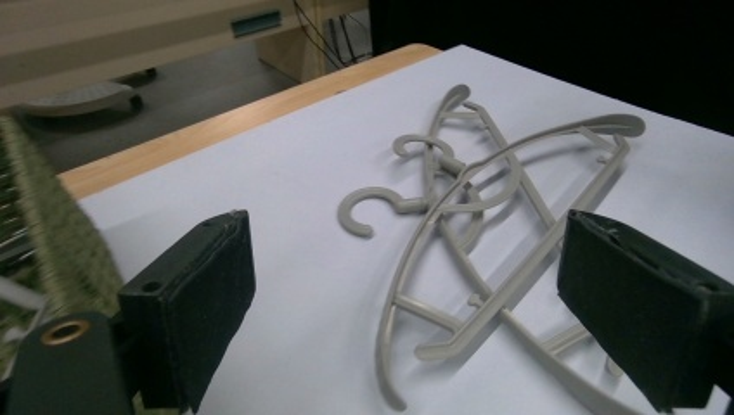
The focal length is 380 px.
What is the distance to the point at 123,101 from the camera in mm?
1600

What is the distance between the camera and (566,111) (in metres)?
0.493

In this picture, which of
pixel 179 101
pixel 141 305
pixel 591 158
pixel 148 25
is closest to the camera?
pixel 141 305

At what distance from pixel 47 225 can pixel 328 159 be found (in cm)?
26.2

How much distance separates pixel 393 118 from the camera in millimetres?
480

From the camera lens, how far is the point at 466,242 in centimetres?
31.6

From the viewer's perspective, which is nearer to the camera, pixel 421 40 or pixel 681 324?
pixel 681 324

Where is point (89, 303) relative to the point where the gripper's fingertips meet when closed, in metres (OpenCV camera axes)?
(-0.145, 0.041, 0.068)

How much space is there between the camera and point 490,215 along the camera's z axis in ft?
1.159

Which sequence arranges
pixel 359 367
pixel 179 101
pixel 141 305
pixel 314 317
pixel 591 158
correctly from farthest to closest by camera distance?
1. pixel 179 101
2. pixel 591 158
3. pixel 314 317
4. pixel 359 367
5. pixel 141 305

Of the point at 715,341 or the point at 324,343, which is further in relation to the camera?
the point at 324,343

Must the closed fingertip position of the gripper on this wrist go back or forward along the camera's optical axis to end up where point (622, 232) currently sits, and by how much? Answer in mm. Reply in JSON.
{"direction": "back", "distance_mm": 33}

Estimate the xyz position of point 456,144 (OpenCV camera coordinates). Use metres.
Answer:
(0.106, -0.073, 0.439)

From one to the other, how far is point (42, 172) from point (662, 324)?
33.5 centimetres

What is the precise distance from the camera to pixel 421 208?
35.1 cm

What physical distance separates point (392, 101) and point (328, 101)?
8.8cm

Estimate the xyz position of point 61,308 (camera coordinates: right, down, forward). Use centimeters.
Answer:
(-12.2, 4.1, 14.9)

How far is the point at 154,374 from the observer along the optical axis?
63 mm

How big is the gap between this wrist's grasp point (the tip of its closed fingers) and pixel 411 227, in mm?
232

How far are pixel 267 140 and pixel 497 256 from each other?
28.7 cm

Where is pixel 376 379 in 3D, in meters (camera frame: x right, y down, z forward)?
(0.007, 0.113, 0.243)

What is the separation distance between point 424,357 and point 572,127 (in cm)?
32.3

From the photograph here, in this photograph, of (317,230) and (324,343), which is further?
(317,230)

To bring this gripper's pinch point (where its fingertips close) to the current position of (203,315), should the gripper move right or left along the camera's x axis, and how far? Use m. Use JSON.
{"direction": "left", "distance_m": 0.042}

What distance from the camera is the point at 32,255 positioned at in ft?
0.979

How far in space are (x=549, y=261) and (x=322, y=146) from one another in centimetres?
26.5

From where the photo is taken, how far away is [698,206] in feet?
1.179
